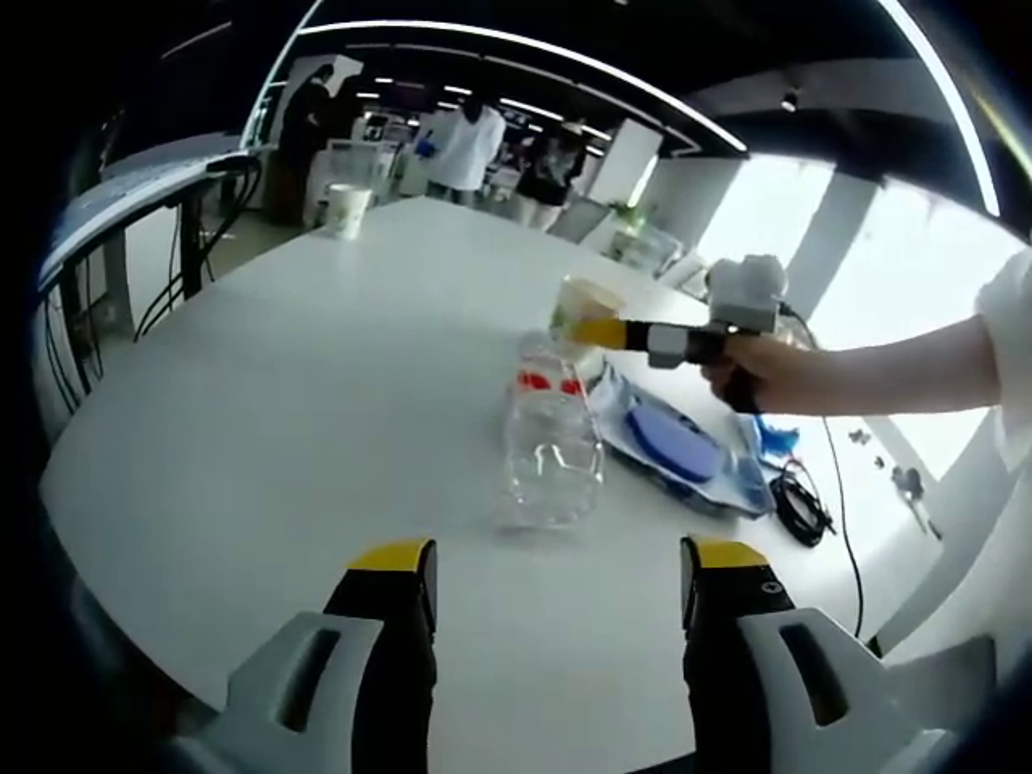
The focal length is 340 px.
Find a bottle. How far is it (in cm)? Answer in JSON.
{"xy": [553, 442], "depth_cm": 19.2}
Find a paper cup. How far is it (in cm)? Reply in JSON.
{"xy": [349, 200], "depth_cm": 38.4}
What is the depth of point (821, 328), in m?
2.098
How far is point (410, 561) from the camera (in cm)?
8.9
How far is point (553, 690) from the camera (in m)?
0.117
